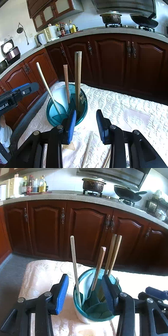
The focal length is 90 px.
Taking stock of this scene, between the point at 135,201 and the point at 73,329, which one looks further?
the point at 135,201

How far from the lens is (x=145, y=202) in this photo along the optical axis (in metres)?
1.046

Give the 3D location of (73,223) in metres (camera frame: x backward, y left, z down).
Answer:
(-0.806, 0.092, -0.256)

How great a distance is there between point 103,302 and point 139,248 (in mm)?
906

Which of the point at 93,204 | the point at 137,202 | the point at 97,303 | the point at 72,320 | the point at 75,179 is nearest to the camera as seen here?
the point at 97,303

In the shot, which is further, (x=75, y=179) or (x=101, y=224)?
(x=75, y=179)

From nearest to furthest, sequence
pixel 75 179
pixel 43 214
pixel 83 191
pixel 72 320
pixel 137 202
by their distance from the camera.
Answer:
pixel 72 320 < pixel 43 214 < pixel 83 191 < pixel 75 179 < pixel 137 202

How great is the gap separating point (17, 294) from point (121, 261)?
1189mm

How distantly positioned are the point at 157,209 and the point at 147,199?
0.252 m

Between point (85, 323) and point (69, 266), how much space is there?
0.209m

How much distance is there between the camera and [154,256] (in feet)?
3.032

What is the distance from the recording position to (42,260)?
354 mm

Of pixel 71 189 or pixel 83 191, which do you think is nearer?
pixel 83 191

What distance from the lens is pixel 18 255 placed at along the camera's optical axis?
43.16 inches

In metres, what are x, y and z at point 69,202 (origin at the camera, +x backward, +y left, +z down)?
(-0.694, 0.117, -0.415)

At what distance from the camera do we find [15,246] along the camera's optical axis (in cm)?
99.1

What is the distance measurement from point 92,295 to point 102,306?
44mm

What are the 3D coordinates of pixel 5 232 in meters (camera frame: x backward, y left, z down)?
(-0.841, 0.972, -0.247)

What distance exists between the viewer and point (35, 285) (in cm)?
27.1

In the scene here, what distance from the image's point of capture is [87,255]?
100.7 centimetres

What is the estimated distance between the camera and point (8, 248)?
95.6cm

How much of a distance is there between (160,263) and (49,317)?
1.398 m

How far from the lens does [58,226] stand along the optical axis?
2.723ft
